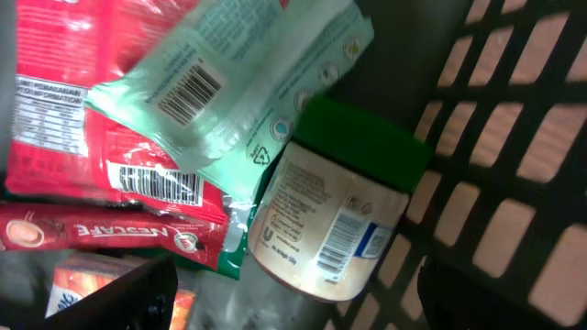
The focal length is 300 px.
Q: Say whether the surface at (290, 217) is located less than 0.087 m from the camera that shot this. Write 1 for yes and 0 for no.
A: 0
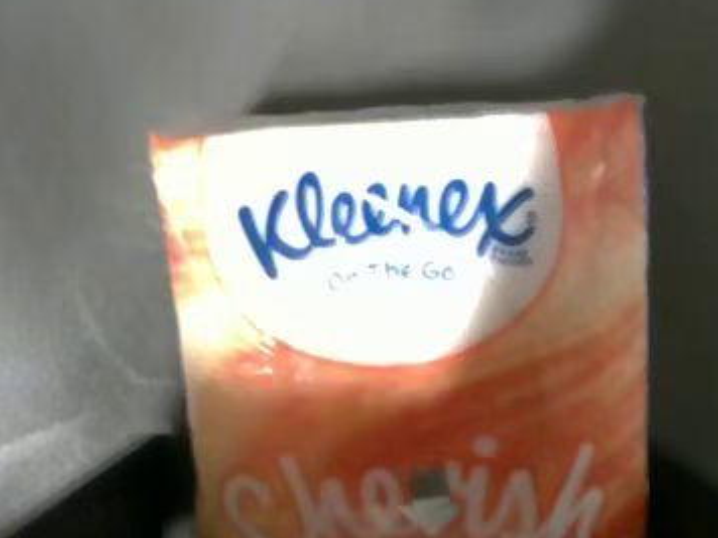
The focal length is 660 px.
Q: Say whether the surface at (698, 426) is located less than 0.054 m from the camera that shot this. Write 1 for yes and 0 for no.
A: 0
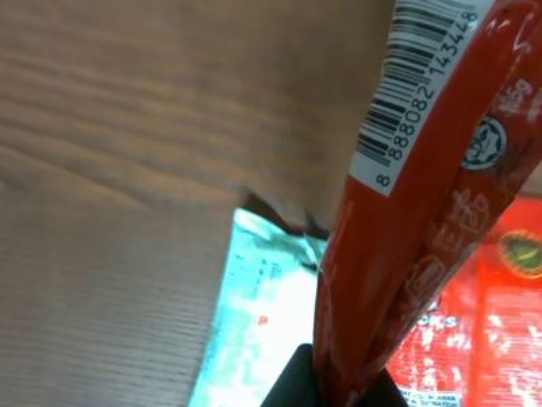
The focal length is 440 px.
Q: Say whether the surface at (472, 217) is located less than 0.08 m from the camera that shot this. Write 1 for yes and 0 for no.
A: 1
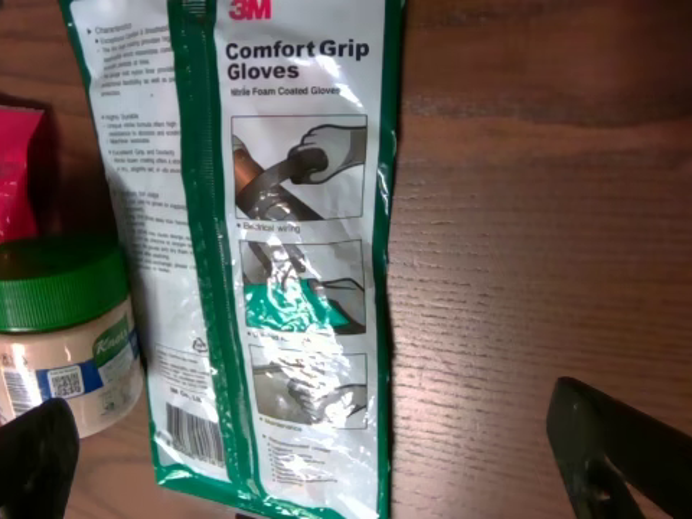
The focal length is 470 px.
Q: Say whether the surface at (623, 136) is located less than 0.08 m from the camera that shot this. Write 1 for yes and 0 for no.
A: 0
